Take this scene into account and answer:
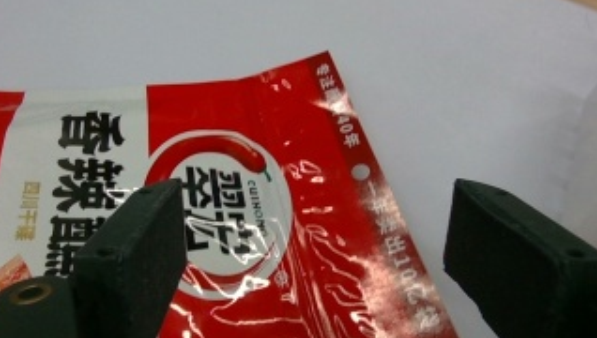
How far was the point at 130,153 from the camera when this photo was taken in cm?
18.1

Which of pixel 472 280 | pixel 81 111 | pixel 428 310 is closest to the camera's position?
pixel 472 280

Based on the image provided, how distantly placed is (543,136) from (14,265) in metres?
0.267

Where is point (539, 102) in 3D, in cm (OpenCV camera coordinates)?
(14.9, -4.1, 25.9)

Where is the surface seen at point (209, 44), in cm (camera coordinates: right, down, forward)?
(-5.4, -7.5, 24.5)

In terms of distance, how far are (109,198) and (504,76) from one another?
246 millimetres

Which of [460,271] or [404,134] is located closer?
[460,271]

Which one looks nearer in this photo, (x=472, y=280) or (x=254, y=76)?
(x=472, y=280)

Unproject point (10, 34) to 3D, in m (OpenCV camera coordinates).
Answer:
(-0.165, -0.077, 0.225)

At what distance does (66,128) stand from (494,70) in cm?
25.4

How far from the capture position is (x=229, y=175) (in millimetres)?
185

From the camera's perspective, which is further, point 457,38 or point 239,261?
point 457,38

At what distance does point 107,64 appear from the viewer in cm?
22.1

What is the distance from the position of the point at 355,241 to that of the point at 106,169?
111 millimetres

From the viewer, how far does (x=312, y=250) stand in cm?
16.6

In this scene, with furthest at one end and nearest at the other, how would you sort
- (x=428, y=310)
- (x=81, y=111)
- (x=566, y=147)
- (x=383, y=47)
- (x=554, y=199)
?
(x=383, y=47)
(x=566, y=147)
(x=554, y=199)
(x=81, y=111)
(x=428, y=310)

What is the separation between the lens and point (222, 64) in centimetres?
23.5

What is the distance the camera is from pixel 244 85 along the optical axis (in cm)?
22.1

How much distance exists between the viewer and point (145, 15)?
25.4 centimetres

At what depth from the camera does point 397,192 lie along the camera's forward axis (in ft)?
0.652

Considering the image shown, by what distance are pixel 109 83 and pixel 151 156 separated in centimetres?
6.0

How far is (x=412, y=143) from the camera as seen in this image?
22.1cm

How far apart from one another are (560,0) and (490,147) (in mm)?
204
